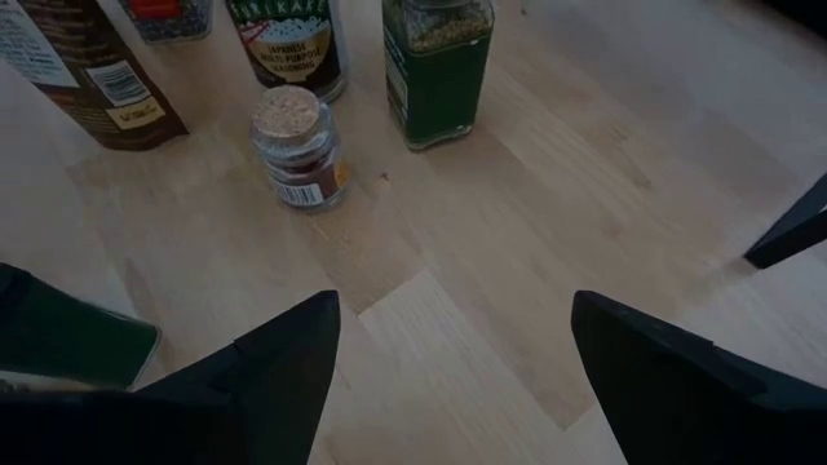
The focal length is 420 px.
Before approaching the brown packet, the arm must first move 170 mm to the left and 56 mm up.
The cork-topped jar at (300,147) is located 119 mm from the end effector's fingertips.
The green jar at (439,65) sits 133 mm from the gripper's fingertips.
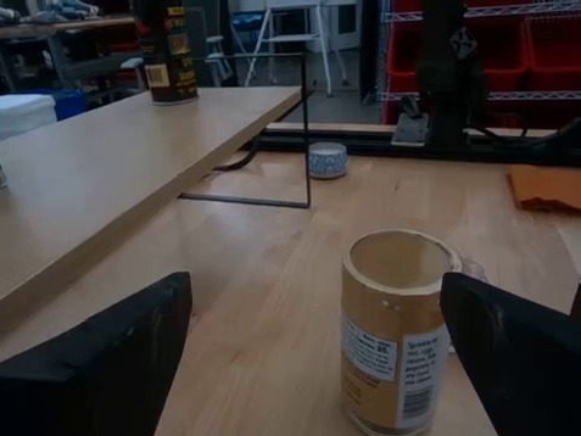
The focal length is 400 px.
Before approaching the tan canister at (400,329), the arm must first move 45 mm to the right and 55 mm down.
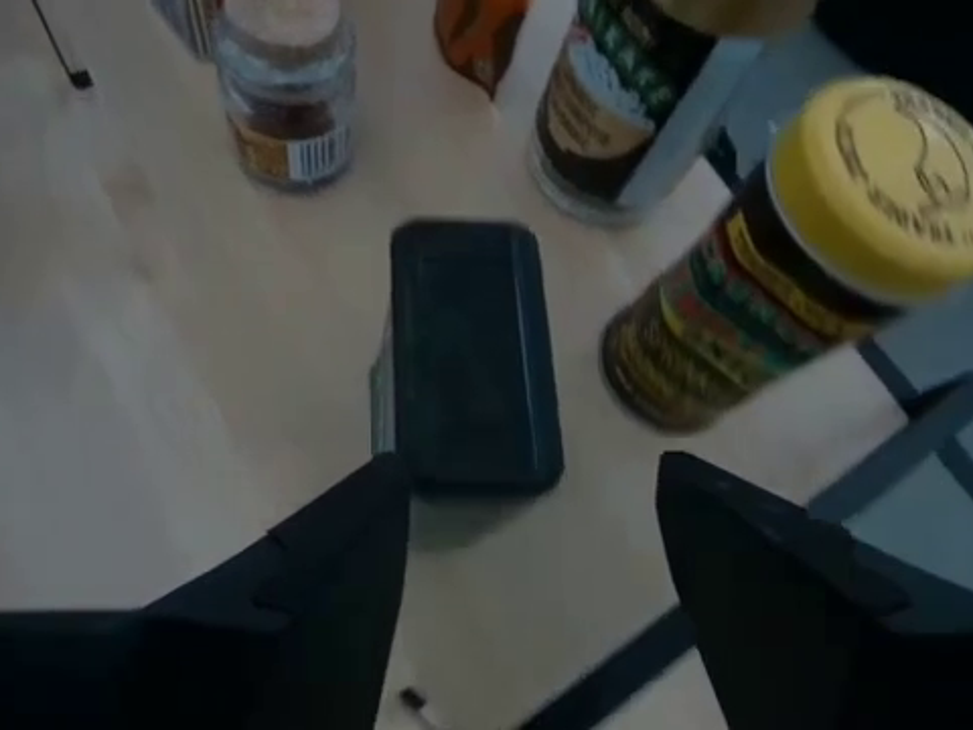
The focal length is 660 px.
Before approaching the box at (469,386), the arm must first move 12 mm to the left and 10 mm up.
